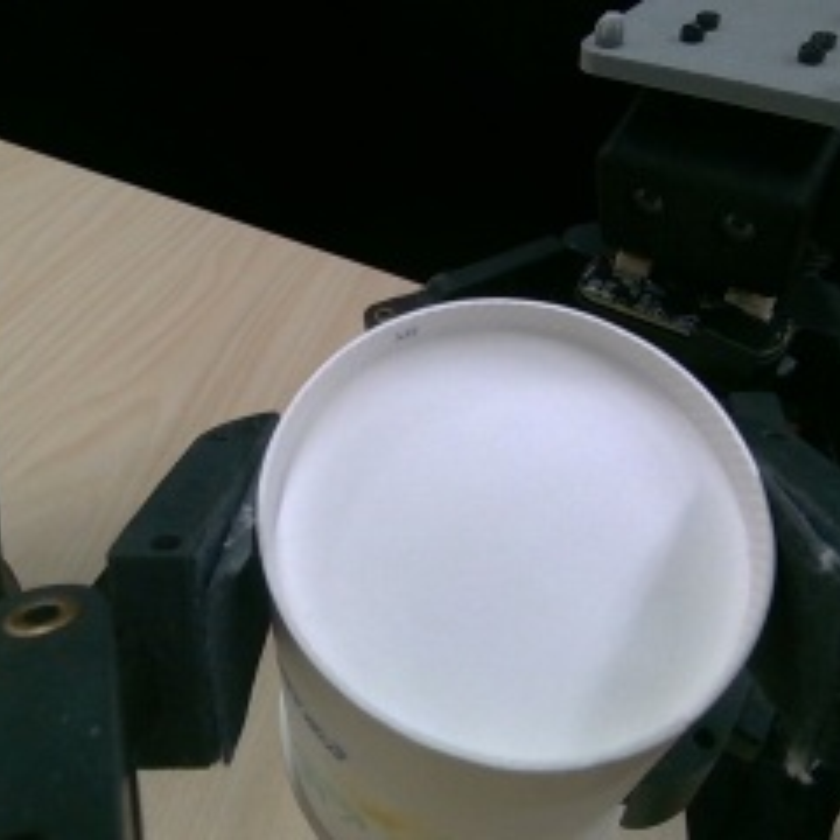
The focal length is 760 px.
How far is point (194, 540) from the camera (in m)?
0.071
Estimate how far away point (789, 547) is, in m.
0.080
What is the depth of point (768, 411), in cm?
15.2
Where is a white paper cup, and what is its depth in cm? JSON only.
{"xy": [516, 523], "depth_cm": 8.1}
